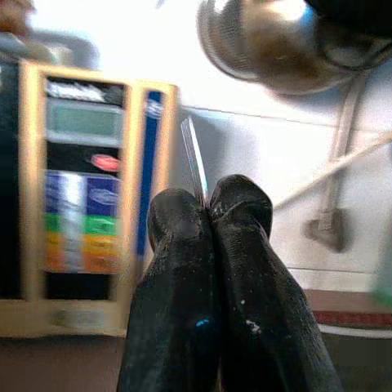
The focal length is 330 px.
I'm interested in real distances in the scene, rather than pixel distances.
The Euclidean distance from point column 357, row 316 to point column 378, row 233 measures 5.6 inches.
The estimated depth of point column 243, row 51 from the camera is 16.3 inches.
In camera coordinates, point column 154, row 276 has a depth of 2.5 inches.
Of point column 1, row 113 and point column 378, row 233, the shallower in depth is point column 1, row 113.
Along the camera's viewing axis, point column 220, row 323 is 2.3 inches out.
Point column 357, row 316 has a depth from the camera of 19.8 inches.
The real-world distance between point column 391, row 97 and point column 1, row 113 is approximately 20.5 inches.
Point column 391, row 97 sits 19.9 inches from the camera.
